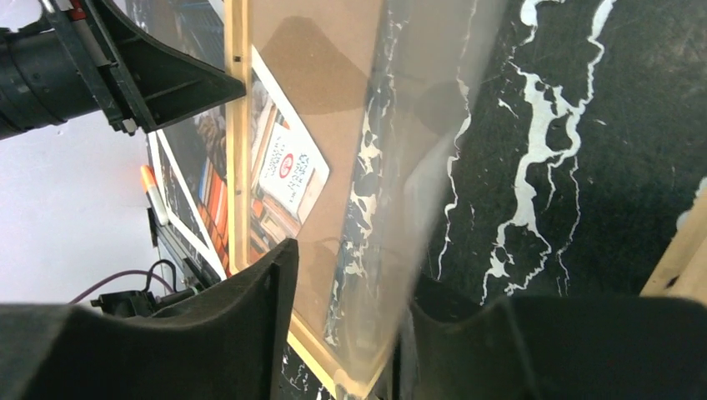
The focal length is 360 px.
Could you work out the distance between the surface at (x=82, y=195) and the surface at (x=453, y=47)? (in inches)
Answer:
~29.6 in
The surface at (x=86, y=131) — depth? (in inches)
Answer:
~24.8 in
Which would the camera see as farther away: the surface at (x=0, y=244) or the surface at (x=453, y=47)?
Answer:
The surface at (x=0, y=244)
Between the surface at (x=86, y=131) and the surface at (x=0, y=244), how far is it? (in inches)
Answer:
~9.6 in
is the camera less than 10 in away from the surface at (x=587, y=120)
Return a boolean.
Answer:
True
